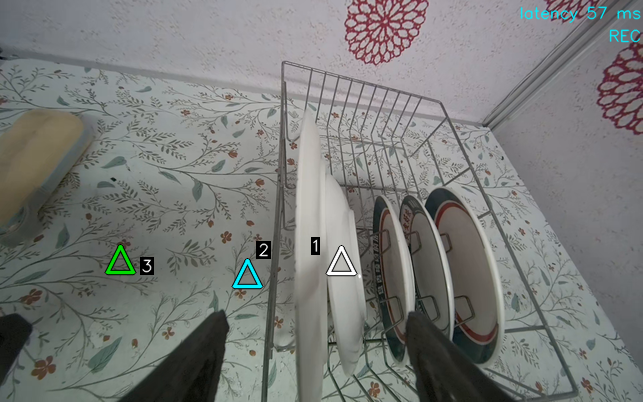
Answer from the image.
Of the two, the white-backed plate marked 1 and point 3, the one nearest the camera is the white-backed plate marked 1.
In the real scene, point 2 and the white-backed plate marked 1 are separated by 19 centimeters, point to point.
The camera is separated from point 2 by 32 centimeters.
